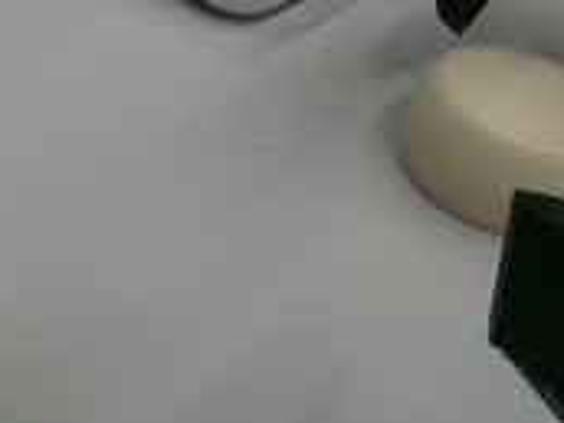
Comparing pixel (x=198, y=296) and the soap bar at (x=509, y=132), the smaller distance from the camera belongs to pixel (x=198, y=296).
From the camera's viewpoint, the closer of pixel (x=506, y=149) and pixel (x=375, y=385) is pixel (x=375, y=385).
The camera sees pixel (x=441, y=260) at a depth of 23.6 centimeters.
